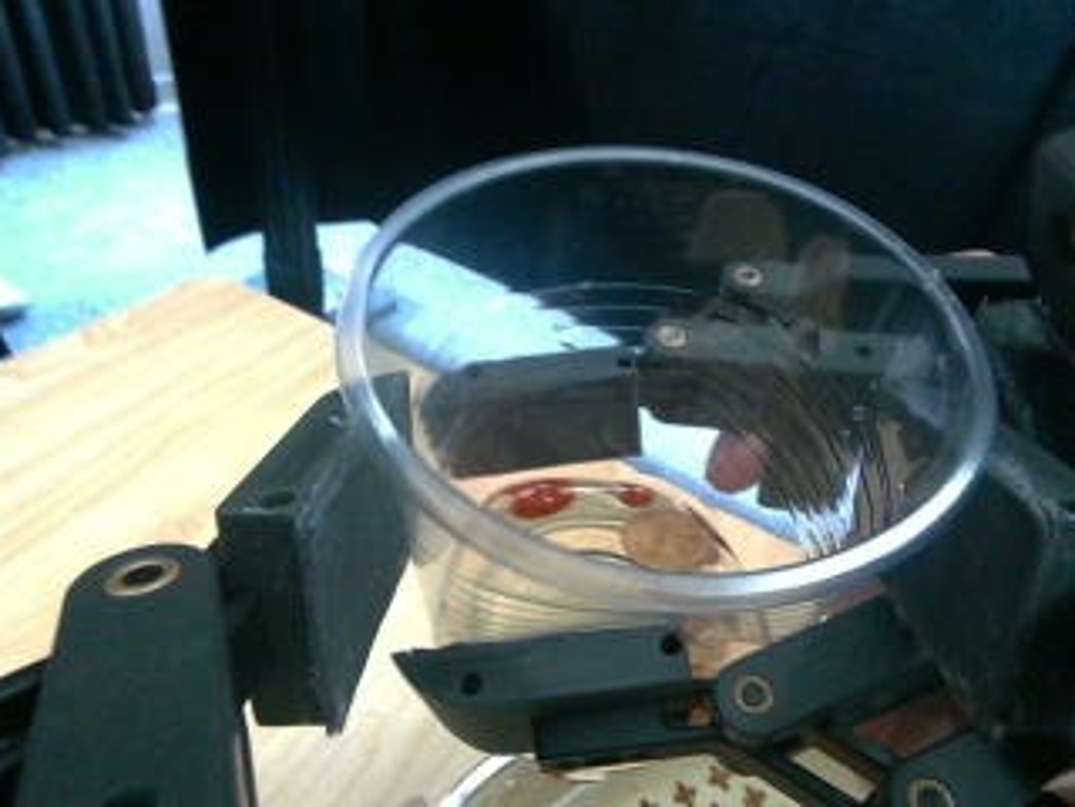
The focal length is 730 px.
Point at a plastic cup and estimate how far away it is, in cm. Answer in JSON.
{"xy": [686, 354], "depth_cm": 12.1}
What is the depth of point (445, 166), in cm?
142.2
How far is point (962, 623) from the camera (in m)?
0.086
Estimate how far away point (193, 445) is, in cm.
42.2
